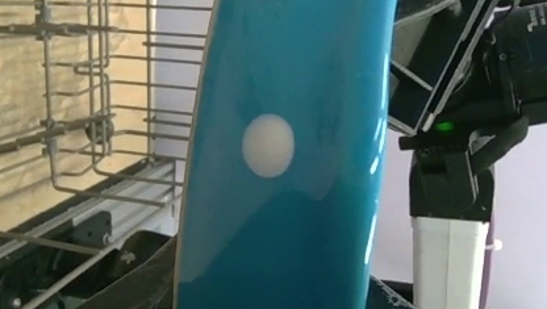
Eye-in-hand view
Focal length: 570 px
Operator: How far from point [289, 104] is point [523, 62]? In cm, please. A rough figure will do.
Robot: approx. 29 centimeters
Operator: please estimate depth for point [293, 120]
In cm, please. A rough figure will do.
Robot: approx. 8 centimeters
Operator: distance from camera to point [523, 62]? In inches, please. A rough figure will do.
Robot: approx. 13 inches
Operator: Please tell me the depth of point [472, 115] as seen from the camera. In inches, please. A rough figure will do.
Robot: approx. 14 inches
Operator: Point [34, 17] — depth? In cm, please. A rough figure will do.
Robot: approx. 56 centimeters
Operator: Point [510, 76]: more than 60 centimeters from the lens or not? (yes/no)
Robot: no
